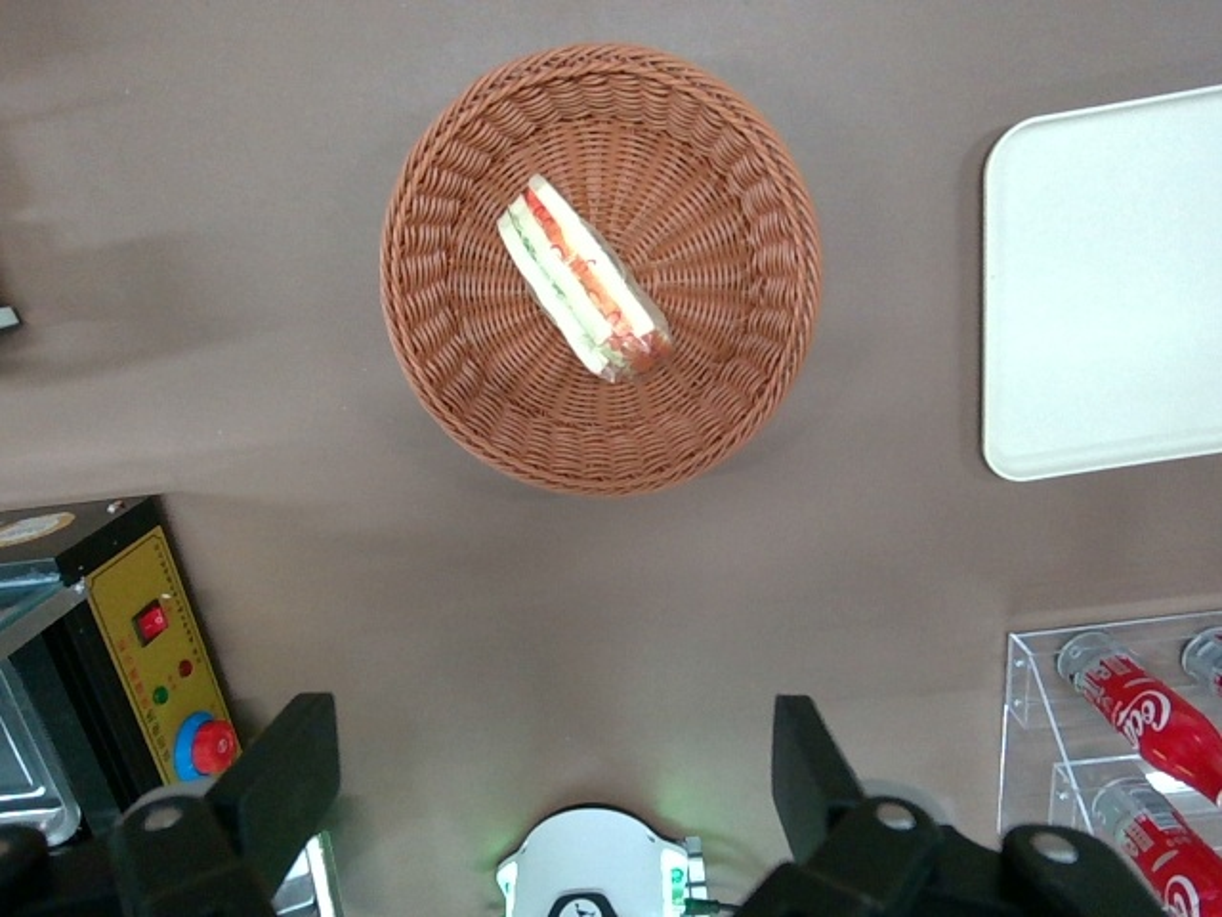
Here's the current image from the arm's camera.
**Is it true that the part of the black control box located at 136,650 is anywhere but the right half of the image?**
yes

**In a smallest-to-largest lineup, would putting the sandwich after the round reddish-brown basket located at 459,383 be a mistake?**
yes

**If a robot planned a grasp for the round reddish-brown basket located at 459,383 assuming it was the size of the sandwich, would it underestimate or overestimate the object's width?**
underestimate

**If the cream tray located at 1108,287 slid sideways at a constant speed, which way, left or right, would get it out of the photo sooner?**
right

